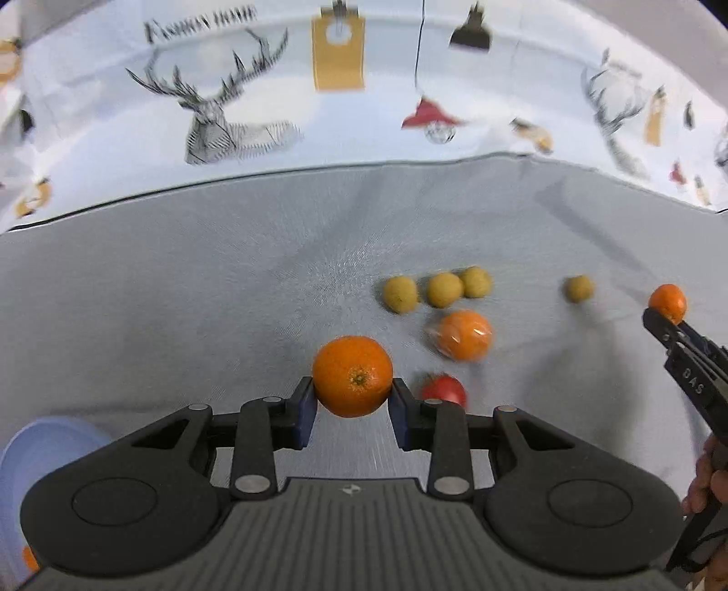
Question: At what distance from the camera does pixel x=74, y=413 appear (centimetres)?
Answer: 18.1 cm

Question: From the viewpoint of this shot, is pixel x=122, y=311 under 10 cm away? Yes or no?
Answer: no

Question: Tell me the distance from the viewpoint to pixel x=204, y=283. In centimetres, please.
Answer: 23.8 cm

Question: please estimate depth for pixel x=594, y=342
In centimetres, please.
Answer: 25.1 cm

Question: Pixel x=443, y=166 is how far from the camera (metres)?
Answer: 0.309 m

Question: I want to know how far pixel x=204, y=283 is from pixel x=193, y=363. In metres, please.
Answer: 0.062 m

